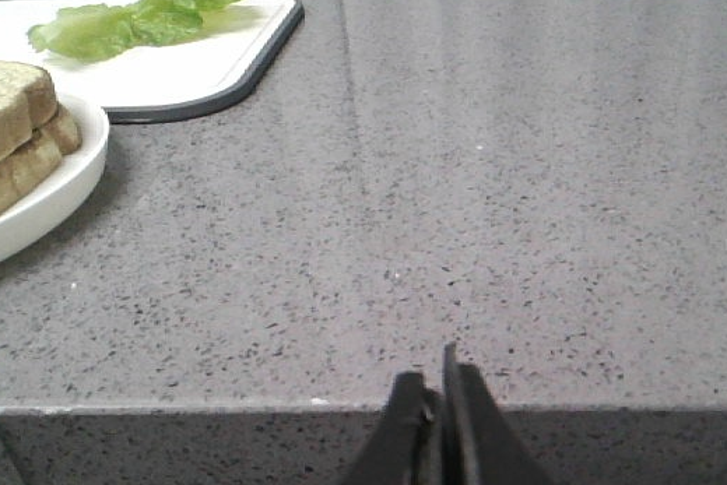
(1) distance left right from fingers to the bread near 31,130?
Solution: Roughly 17.7 cm left for the bread near 31,130.
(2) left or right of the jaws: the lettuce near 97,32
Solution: Going by the photo, left.
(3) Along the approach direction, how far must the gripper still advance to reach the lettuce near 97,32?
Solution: Still 36.0 cm.
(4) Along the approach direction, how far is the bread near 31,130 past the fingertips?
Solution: 20.0 cm forward.
